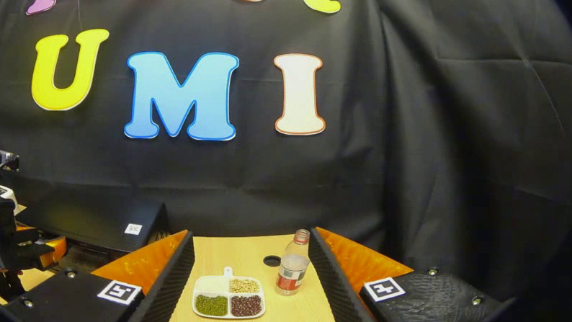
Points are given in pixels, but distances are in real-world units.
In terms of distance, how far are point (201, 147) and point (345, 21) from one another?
69.8cm

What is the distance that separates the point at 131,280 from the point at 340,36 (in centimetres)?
85.1

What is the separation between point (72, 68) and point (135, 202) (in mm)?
500

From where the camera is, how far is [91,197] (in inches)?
16.92

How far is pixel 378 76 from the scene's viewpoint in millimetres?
735

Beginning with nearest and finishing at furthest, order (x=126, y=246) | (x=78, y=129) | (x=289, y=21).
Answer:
(x=126, y=246) < (x=78, y=129) < (x=289, y=21)

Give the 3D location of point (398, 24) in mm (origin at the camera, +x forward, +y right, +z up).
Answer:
(639, 449, 543)

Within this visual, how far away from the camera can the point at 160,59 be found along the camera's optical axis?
50.7 cm

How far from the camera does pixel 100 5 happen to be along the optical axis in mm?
376

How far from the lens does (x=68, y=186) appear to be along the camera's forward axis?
44.4 centimetres

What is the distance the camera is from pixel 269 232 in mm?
712

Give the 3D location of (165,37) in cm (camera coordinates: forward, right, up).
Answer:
(49.6, -32.9, 39.2)

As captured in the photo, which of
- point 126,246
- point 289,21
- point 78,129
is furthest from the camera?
point 289,21

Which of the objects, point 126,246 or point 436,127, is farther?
point 436,127

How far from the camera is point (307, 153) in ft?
2.32

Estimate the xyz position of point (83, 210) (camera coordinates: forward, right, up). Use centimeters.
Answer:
(36.2, -44.1, -14.8)

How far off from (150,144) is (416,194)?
83.8 cm

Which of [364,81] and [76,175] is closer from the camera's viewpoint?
[76,175]

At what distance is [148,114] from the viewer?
0.53 metres

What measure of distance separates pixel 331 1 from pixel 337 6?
33mm

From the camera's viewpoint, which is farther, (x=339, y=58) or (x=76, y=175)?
(x=339, y=58)

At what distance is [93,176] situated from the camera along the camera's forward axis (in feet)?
1.66

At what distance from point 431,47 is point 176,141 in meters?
0.87
